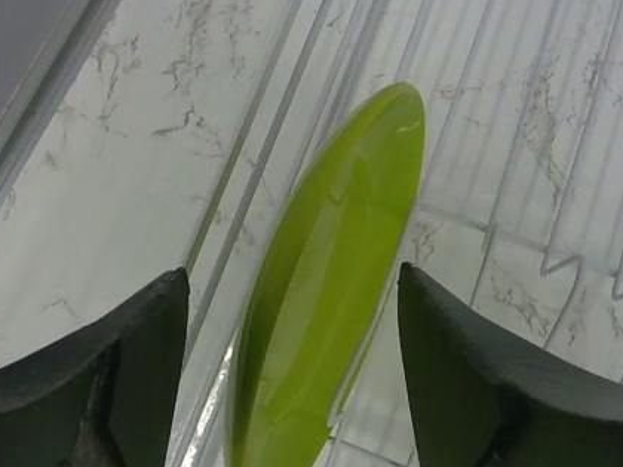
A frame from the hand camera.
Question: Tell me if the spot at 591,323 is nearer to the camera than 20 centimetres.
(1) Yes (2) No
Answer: (2)

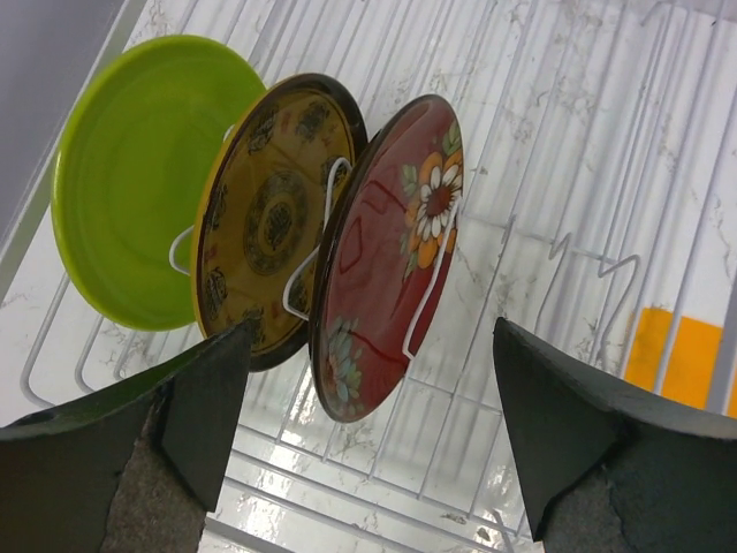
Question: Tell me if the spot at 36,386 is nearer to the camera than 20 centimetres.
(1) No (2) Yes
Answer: (1)

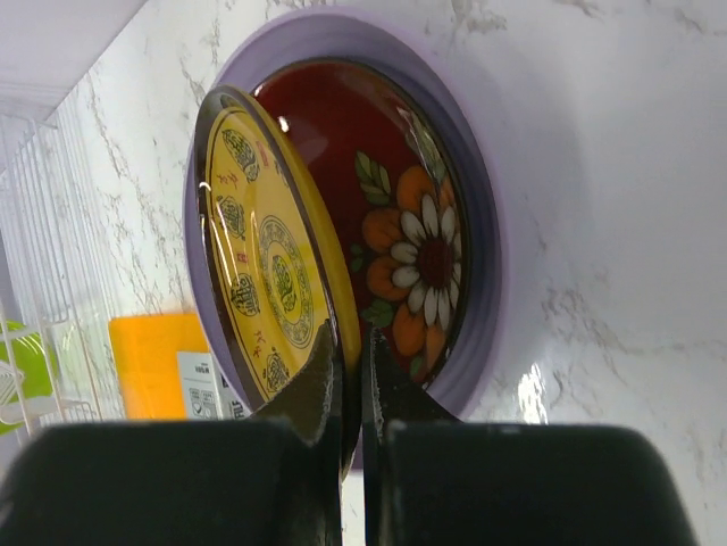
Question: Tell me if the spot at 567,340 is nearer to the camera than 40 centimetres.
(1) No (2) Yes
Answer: (2)

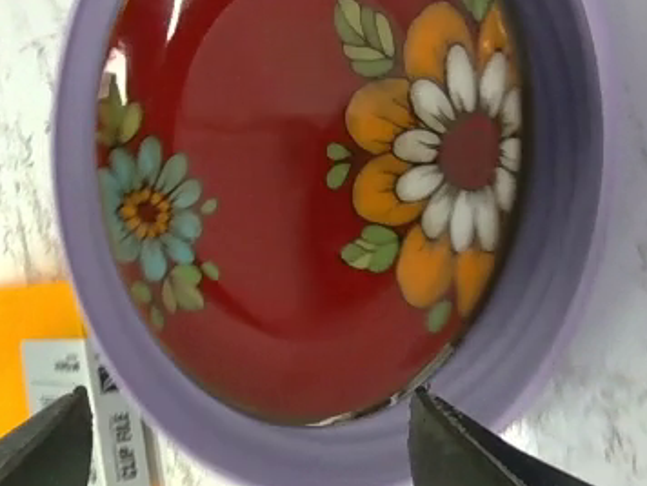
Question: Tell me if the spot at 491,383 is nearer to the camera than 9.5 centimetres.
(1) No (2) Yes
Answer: (1)

